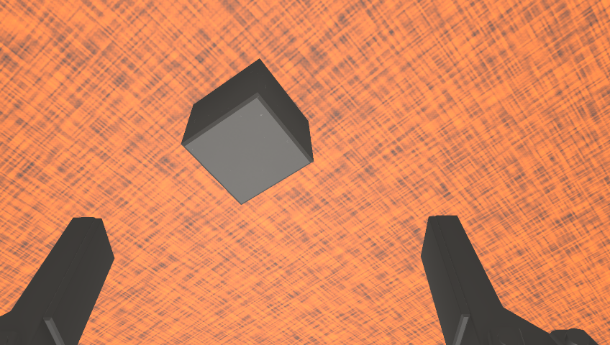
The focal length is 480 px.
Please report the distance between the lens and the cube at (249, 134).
194mm.
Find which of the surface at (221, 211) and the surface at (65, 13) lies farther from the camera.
The surface at (221, 211).
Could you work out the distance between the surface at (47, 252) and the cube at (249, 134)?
161mm.
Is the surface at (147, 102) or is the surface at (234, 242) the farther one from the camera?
The surface at (234, 242).
